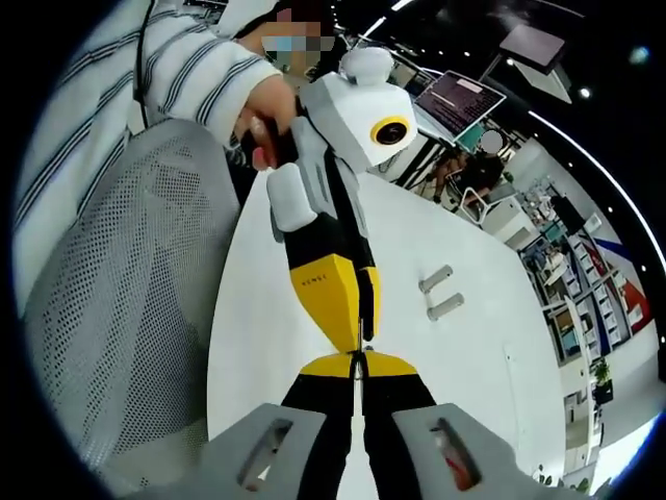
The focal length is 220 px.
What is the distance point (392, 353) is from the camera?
270mm

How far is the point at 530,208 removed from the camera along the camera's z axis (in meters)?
3.129

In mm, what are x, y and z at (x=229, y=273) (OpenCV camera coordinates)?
(-138, 22, 232)

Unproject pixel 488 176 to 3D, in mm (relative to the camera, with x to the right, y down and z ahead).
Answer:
(1345, -745, 1690)

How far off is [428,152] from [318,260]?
825mm

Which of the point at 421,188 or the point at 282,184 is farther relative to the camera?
the point at 421,188

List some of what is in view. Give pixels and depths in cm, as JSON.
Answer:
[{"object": "cotter pin", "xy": [360, 336], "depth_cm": 11.0}]

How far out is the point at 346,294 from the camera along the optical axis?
0.333ft

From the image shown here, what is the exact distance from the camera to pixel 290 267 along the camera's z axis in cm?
10.8

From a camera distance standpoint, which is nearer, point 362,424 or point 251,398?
point 251,398

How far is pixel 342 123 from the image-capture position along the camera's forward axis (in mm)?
114

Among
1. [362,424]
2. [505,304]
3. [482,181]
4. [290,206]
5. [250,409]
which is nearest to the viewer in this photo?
[290,206]

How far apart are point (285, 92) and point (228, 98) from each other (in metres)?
0.043

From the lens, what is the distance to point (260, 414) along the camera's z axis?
52mm

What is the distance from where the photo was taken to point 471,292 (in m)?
0.449

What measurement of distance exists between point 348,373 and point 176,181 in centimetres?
22.4

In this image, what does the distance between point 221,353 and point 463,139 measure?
1947 mm

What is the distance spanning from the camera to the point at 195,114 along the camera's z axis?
0.115 metres
